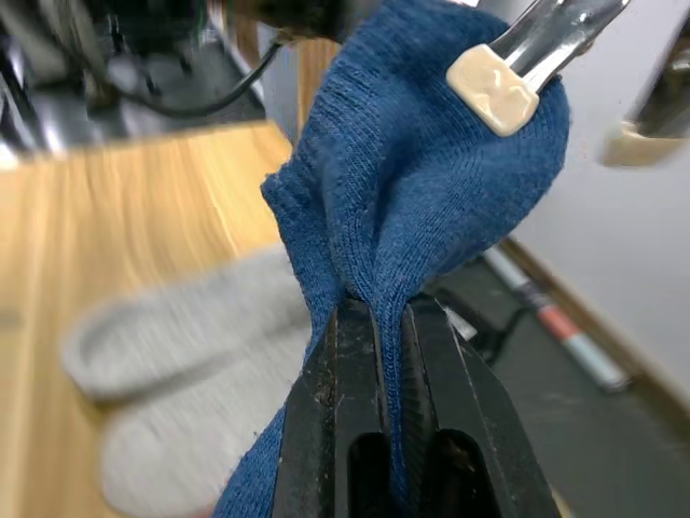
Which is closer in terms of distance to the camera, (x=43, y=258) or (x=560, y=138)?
(x=560, y=138)

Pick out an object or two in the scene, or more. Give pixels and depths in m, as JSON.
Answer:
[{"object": "blue sock", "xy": [419, 183], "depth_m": 0.105}]

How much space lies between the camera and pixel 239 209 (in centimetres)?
40.1

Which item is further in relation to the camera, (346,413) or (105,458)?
(105,458)

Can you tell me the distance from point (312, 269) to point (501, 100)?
0.211ft

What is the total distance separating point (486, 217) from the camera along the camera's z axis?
10.2cm

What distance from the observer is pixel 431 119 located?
10.9 cm

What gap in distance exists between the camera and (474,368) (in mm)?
70

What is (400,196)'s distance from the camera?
103 millimetres

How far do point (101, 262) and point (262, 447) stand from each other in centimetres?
32.7

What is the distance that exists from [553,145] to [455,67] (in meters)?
0.032

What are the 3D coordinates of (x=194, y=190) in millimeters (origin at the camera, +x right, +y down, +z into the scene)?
(-152, -67, 424)

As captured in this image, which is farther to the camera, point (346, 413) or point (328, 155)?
point (328, 155)

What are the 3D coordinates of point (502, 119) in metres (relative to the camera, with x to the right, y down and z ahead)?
(0.040, -0.035, 0.105)

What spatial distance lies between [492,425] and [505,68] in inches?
3.44

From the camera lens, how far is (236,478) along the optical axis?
79mm

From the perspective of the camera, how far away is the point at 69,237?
1.217 feet

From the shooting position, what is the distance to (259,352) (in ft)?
0.912
